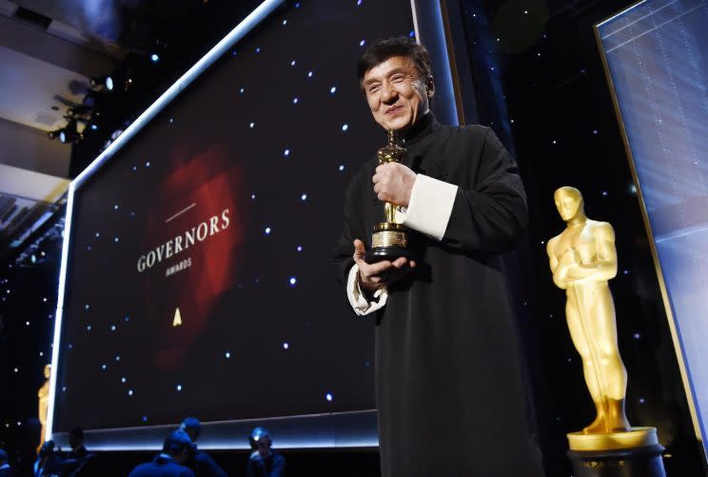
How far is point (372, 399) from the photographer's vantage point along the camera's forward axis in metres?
2.50

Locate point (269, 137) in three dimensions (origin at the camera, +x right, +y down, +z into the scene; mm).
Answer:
(-554, -664, 3533)

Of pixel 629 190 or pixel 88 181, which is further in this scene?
pixel 88 181

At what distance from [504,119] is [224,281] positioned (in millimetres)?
2095

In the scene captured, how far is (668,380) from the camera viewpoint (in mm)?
2062

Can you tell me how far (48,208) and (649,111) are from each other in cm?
797

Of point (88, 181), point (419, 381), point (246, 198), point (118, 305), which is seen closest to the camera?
point (419, 381)

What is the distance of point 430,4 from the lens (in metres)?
2.60

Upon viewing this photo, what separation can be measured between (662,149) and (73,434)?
429cm

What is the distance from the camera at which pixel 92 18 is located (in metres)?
4.98

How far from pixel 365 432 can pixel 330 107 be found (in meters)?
1.79

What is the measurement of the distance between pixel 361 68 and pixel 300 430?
2.09 metres

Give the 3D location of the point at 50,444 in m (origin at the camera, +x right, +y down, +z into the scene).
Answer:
(-2.42, 1.64, 4.29)

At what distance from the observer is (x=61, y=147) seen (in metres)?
7.15

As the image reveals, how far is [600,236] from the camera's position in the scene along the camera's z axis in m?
1.95

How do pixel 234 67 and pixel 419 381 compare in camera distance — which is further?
pixel 234 67

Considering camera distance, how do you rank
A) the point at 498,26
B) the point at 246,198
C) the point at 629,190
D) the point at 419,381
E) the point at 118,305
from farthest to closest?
the point at 118,305
the point at 246,198
the point at 498,26
the point at 629,190
the point at 419,381

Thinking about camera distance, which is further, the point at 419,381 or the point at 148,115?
the point at 148,115

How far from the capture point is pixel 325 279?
2.87m

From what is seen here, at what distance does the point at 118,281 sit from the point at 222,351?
1.83m

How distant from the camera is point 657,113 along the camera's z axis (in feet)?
8.07

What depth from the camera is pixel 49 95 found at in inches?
239

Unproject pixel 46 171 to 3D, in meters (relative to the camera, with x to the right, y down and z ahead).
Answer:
(-3.92, -0.85, 6.84)
